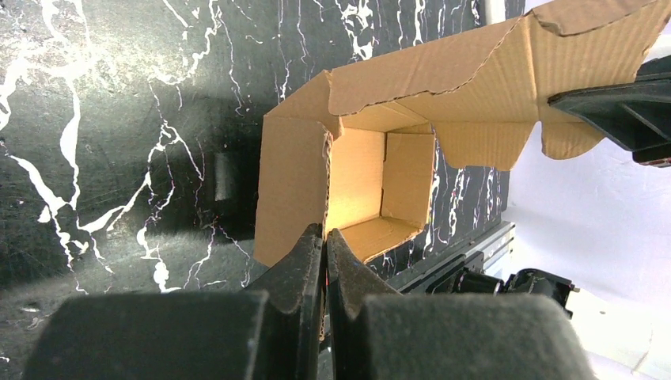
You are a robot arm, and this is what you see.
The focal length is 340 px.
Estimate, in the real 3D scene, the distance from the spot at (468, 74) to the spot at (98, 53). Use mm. Just about 171 millimetres.
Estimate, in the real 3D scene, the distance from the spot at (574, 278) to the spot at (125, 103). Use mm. Just about 827 millimetres.
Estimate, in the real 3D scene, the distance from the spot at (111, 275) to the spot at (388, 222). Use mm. Just about 241 millimetres.
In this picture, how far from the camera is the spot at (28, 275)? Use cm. The camera is 15.6 centimetres from the spot at (28, 275).
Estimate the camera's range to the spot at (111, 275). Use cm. That's 18.2 centimetres.
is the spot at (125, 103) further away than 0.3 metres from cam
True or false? False
